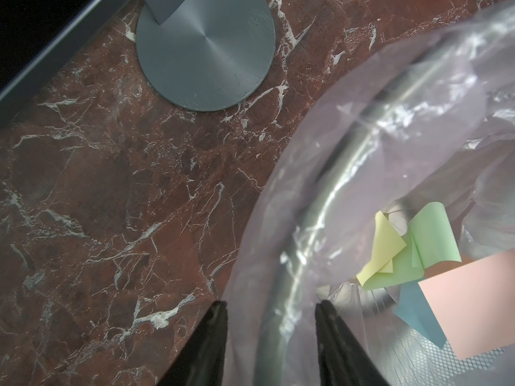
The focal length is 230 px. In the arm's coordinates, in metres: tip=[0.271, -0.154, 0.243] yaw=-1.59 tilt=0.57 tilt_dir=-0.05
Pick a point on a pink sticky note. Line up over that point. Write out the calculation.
Pink sticky note: at (492, 306)
Spot straight below the gripper: (270, 309)
Gap right in the image ≈ 0.166 m
Gap up in the image ≈ -0.031 m
Image right, in the arm's axes = (cos(yaw), sin(yaw)) = (cos(-1.59), sin(-1.59)) = (-0.019, -1.000)
Image up, in the arm's axes = (-sin(yaw), cos(yaw)) = (1.000, -0.019)
Move = gap right · image right + gap up · image up = 0.166 · (-0.019, -1.000) + (-0.031) · (1.000, -0.019) = (-0.034, -0.165) m
New position = tip + move = (0.271, -0.154) + (-0.034, -0.165) = (0.237, -0.319) m
Distance to move = √((-0.034)² + (-0.165)²) = 0.168 m
Lined up before moving (within 0.02 m)? 0.168 ≥ 0.02, so no
